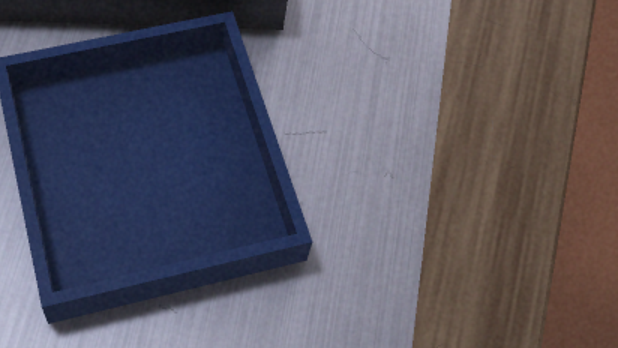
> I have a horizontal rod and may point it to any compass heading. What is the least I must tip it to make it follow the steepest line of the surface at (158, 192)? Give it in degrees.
0
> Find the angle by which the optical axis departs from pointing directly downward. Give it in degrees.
29
